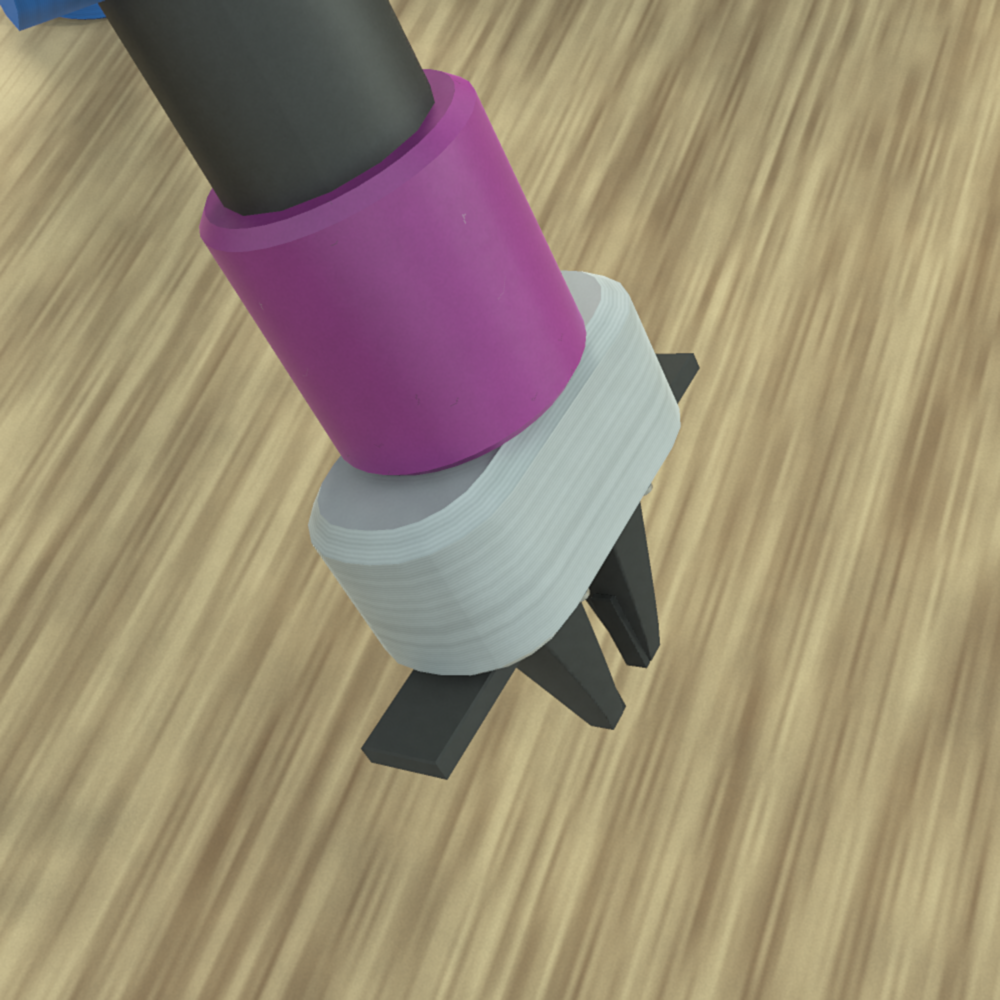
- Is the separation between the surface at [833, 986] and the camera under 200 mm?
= No.
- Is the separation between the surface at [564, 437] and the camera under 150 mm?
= No.
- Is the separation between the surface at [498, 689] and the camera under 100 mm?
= No.
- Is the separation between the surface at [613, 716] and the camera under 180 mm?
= No.
